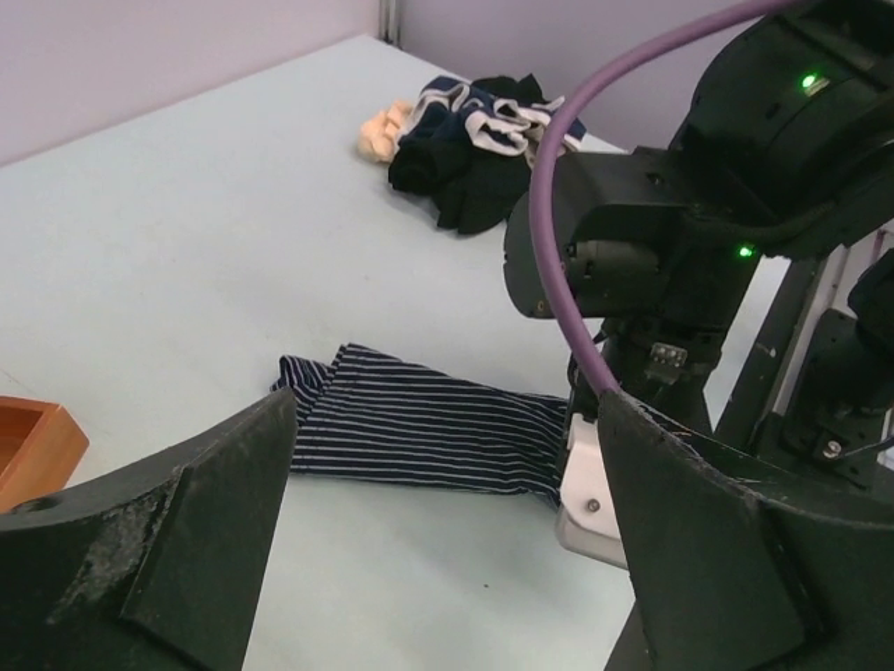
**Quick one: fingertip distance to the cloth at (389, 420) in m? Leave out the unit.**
0.253

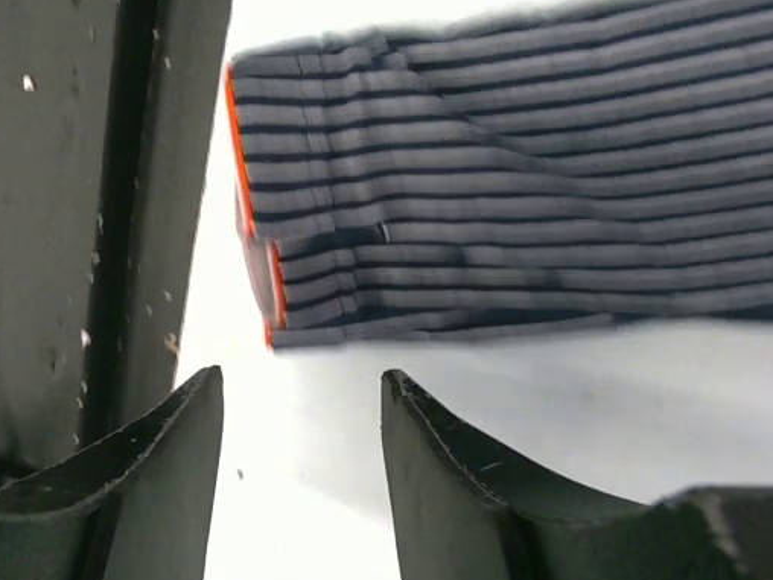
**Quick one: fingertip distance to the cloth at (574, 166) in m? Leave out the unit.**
0.091

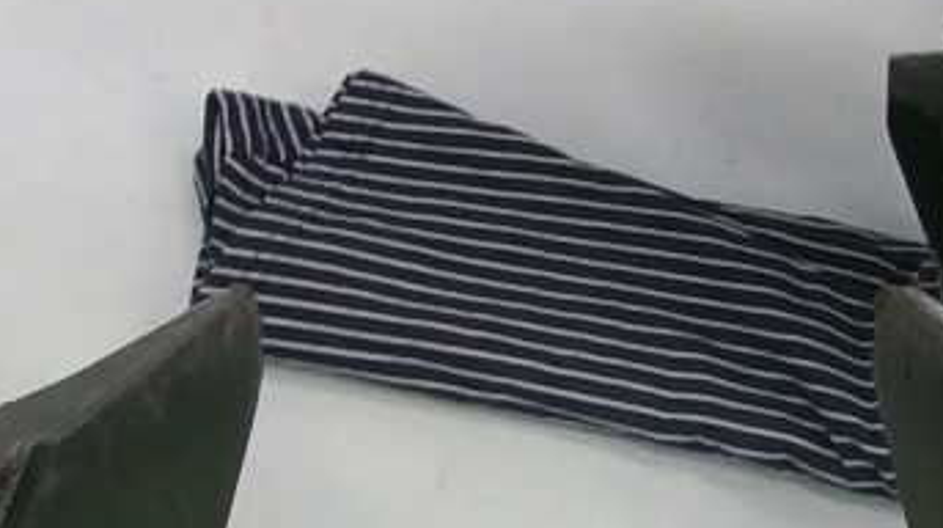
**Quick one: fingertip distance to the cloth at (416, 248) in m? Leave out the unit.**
0.205

